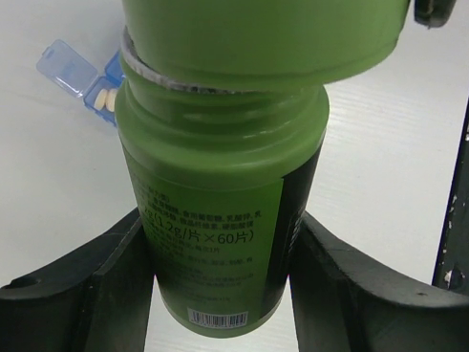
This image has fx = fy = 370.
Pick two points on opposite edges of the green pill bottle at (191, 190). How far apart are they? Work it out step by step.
Physical span: about 4.3 cm
Opposite edges: (130, 174), (300, 219)
Apparent span = sqrt((300 - 130)^2 + (219 - 174)^2) = 176 px
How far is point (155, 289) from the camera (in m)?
0.299
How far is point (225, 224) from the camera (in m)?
0.081
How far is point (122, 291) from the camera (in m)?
0.094
